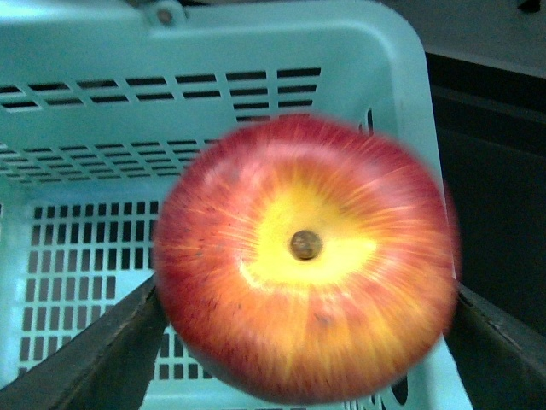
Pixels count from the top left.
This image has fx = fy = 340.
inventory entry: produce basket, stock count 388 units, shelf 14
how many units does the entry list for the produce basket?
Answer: 388 units
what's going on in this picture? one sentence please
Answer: a round red and yellow fruit is held up close to the camera between dark gripper fingers, over a teal plastic basket with slotted sides.
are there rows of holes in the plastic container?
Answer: yes, lots of them
Depth to the apple seen at x=303, y=257, please. Report lengths in cm. Answer in JSON.
Answer: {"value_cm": 7.4}
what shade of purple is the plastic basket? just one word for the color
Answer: teal
Which is closer: the point at x=365, y=332, the point at x=102, y=266? Answer in JSON.
Answer: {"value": "point at x=365, y=332"}
What is the distance between the camera and the point at x=108, y=325 in cm? Answer in JSON.
Answer: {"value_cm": 7.2}
